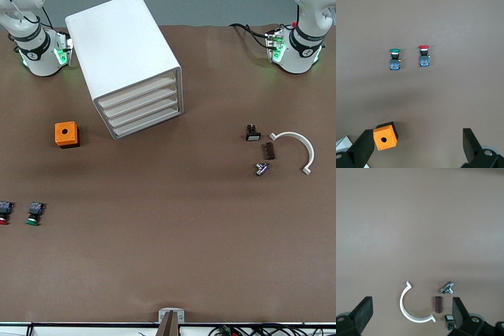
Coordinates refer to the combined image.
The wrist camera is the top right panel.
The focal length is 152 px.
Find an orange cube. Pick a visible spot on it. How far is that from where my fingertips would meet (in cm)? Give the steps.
Where the fingertips would meet: at (418, 131), depth ≈ 16.4 cm
Orange cube: at (384, 136), depth ≈ 57.9 cm
Forward = object depth − fingertip depth = 57.9 − 16.4 = 41.5 cm
Right of the fingertips ≈ -15.7 cm
Down from the fingertips ≈ 17.0 cm
Straight-line distance = √(forward² + right² + down²) = √(41.5² + (-15.7)² + 17.0²) = 47.5 cm
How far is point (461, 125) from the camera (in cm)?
64.1
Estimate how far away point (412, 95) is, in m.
0.619
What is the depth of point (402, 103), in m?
0.625
